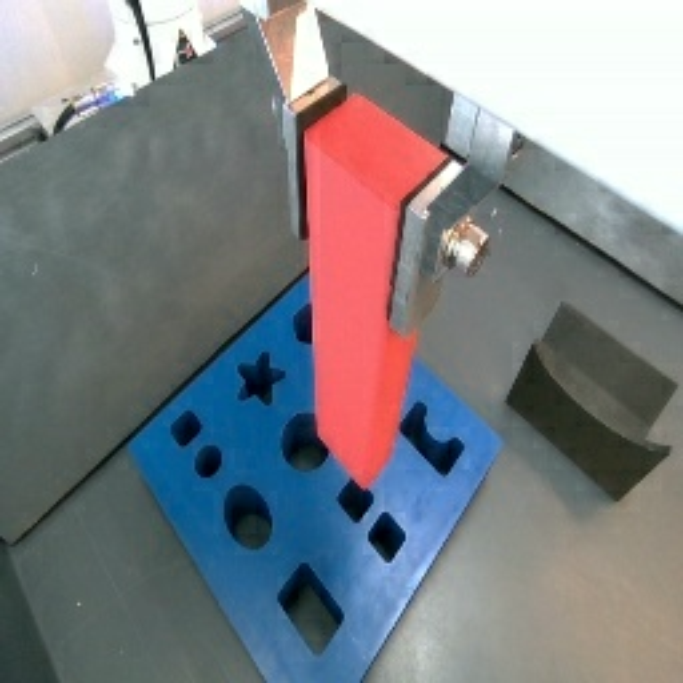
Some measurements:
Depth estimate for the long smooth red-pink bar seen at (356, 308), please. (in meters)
It's about 0.151 m away.

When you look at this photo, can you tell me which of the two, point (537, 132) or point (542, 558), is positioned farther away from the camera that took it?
point (542, 558)

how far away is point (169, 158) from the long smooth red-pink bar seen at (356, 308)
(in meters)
Roughly 0.341 m.

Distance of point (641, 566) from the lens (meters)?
About 0.356 m from the camera.

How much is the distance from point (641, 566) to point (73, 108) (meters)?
That's roughly 0.889 m.

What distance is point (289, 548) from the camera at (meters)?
It's about 0.313 m away.

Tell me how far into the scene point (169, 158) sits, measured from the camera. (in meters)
Close to 0.415 m.

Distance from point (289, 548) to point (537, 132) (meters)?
It comes to 0.288 m.

